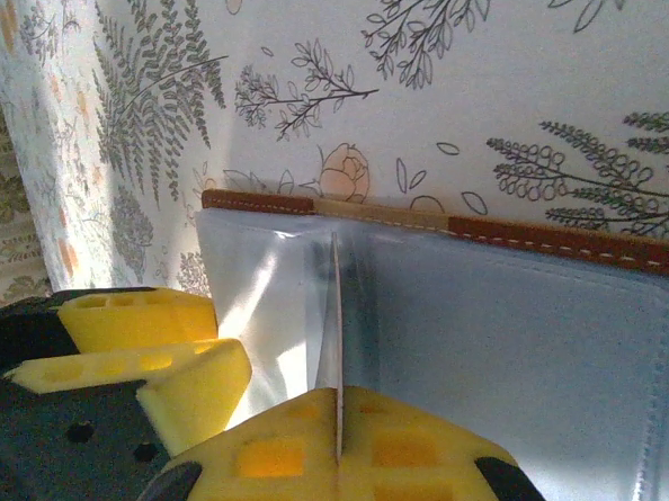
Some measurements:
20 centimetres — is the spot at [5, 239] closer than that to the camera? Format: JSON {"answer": false}
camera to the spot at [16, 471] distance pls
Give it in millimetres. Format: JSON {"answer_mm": 108}
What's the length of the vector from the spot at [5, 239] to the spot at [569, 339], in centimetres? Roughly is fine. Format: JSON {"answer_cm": 67}
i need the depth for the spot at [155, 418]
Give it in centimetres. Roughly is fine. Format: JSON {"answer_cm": 12}
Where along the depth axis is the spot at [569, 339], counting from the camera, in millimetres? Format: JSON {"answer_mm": 76}
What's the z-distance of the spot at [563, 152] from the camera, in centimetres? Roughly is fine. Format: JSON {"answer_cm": 7}
